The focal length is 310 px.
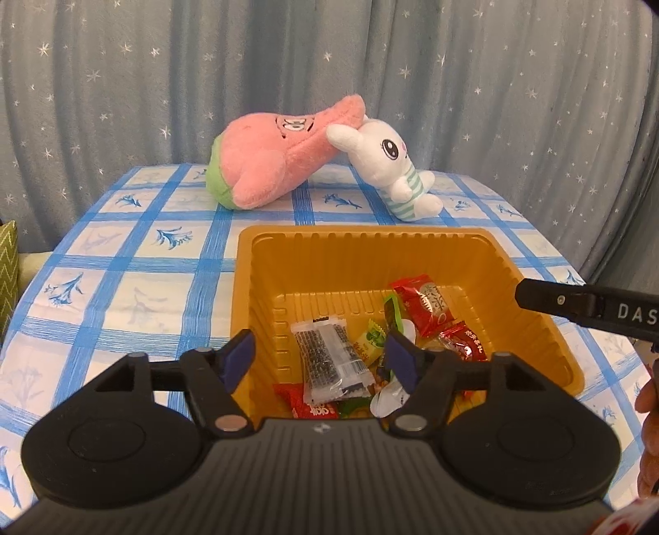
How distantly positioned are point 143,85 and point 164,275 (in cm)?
44.4

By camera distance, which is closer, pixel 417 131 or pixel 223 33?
pixel 223 33

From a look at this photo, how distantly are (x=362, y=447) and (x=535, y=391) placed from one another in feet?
0.161

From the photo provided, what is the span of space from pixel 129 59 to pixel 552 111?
1004mm

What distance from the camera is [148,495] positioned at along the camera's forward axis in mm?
34

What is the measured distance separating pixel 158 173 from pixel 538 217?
1150 mm

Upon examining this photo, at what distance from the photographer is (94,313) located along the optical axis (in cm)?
24.8

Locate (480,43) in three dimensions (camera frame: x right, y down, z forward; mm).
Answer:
(367, -501, 505)

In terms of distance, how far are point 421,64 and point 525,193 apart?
0.532m

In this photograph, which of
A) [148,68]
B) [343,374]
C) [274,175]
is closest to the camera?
[343,374]

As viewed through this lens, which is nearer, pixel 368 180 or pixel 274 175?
pixel 274 175

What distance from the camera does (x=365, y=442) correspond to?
0.178 feet

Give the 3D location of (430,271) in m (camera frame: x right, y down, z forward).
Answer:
(0.117, 0.012, 0.316)

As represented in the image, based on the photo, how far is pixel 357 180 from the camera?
547 millimetres

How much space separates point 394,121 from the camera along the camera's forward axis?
0.596m

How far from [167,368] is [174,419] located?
1.29 inches

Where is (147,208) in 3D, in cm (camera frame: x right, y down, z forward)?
(-26.6, -8.0, 41.2)

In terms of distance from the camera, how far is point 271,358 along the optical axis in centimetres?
23.3

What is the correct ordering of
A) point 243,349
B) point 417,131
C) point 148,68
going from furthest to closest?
point 417,131, point 148,68, point 243,349

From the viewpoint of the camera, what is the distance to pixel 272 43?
52.4 centimetres

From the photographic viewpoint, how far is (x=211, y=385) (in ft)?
0.245

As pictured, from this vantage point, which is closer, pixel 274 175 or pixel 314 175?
pixel 274 175

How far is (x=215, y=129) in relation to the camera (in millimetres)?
568
